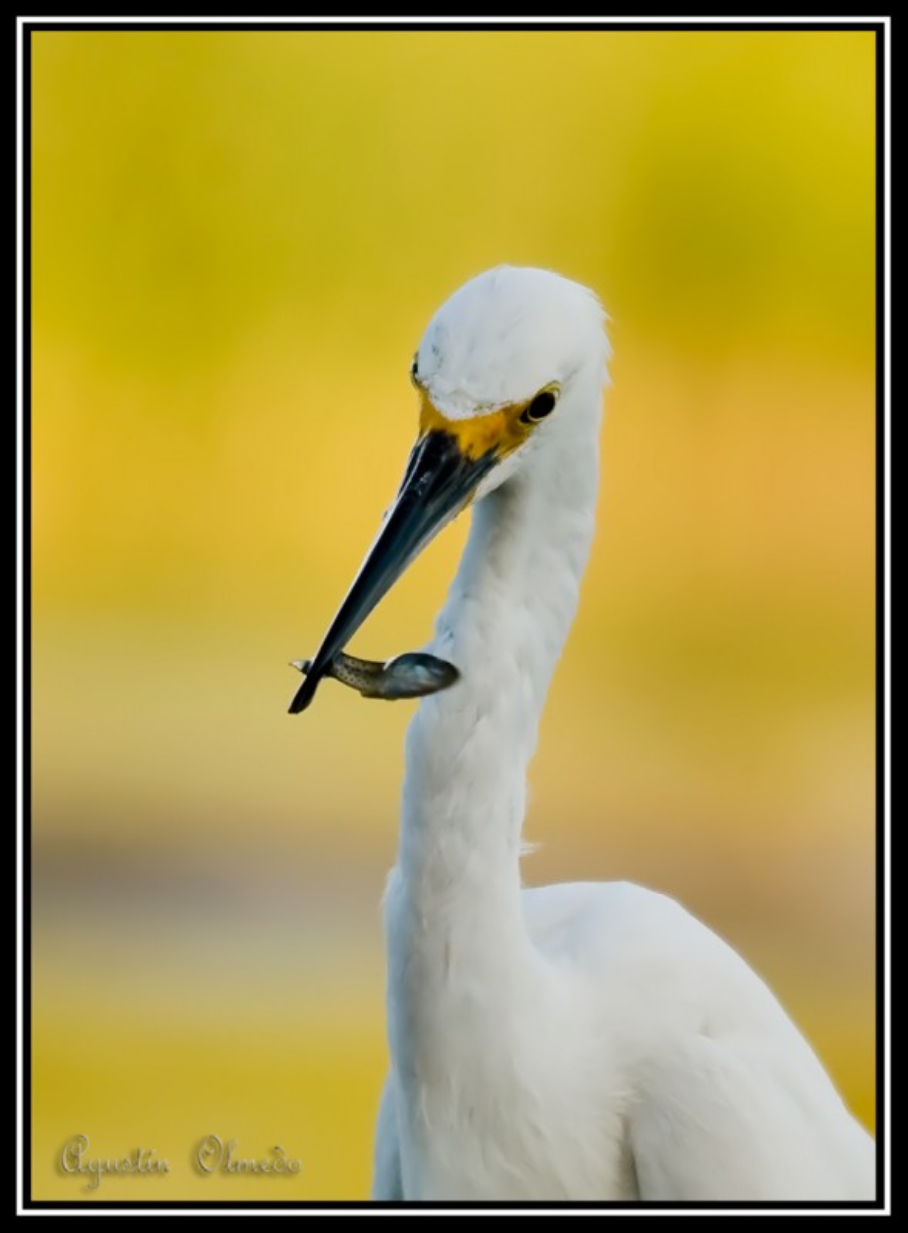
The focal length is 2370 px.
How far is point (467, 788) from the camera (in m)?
0.528
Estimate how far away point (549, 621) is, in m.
0.534
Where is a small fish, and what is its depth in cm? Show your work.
Pixel: (390, 674)
Edge pixels: (292, 666), (457, 677)
Apparent span = √((457 - 292)² + (677 - 666)²) = 165 px
Real span ≈ 3.5 cm
Depth = focal length · real span / apparent span = 2370 · 3.5 / 165 = 50.3 cm
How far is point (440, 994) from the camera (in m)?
0.545
